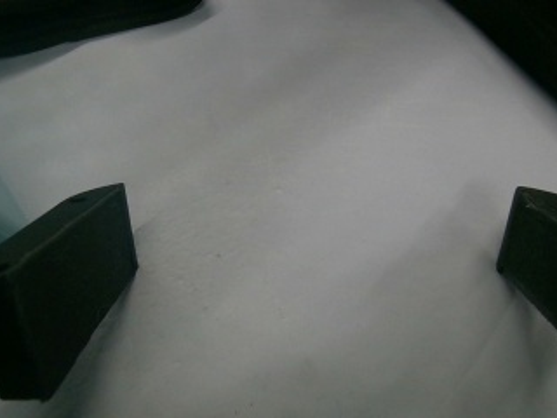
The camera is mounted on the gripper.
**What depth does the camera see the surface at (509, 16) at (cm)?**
around 12.7 centimetres

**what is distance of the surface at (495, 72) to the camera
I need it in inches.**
around 4.8 inches

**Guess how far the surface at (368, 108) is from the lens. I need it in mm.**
around 116 millimetres

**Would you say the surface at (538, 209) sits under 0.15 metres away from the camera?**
yes

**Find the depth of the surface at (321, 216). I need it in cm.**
around 10.2 centimetres

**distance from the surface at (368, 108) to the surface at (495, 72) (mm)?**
around 47 millimetres

